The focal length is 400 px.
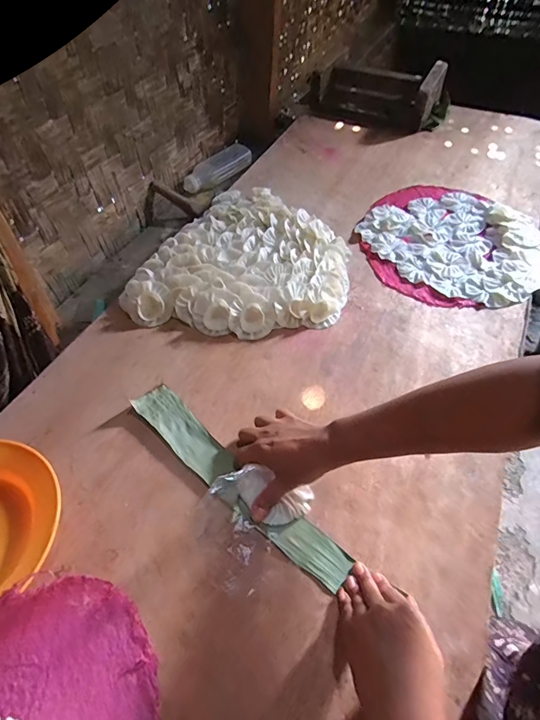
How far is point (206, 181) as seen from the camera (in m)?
1.041

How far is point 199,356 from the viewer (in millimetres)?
630

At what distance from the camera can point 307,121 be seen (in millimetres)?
1109

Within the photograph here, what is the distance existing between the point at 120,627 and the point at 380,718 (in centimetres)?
25.3

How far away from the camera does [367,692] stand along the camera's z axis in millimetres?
328

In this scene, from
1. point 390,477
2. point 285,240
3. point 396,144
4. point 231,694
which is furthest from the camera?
point 396,144

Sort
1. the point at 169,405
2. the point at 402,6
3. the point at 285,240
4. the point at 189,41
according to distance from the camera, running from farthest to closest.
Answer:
the point at 402,6, the point at 189,41, the point at 285,240, the point at 169,405

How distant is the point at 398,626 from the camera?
0.345m

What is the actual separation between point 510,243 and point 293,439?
2.051 ft

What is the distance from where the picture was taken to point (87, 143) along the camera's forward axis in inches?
29.56

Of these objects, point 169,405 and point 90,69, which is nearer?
point 169,405

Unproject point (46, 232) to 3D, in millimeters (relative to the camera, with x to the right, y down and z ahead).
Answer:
(-408, -234, 739)

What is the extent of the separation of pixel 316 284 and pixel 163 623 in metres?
0.515

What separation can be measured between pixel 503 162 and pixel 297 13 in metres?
0.796

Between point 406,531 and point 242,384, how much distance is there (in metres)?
0.290

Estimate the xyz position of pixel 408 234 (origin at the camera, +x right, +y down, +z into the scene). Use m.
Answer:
(0.280, -0.254, 0.820)

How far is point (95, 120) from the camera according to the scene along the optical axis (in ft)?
2.451

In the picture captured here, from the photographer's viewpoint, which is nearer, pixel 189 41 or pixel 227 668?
pixel 227 668

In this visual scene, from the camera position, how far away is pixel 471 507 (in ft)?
1.614

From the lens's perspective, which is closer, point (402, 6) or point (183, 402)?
point (183, 402)

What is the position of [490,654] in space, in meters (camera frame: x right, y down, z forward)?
(0.224, 0.300, 0.412)

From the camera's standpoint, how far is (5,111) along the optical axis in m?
0.600

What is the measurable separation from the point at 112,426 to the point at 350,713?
41.5 cm
